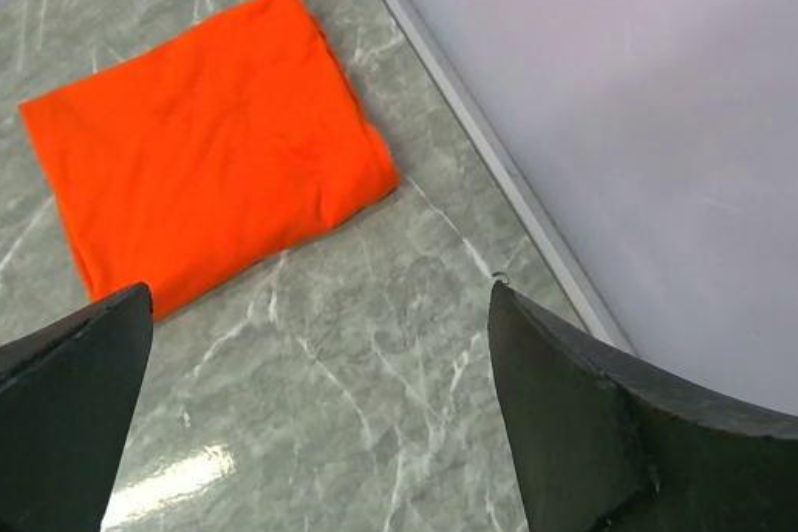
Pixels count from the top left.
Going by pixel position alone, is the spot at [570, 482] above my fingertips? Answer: No.
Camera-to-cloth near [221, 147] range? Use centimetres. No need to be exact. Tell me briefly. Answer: Approximately 44 centimeters.
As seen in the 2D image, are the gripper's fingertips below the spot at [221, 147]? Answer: Yes.
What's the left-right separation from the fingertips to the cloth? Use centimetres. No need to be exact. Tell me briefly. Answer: Just about 8 centimeters to the left.
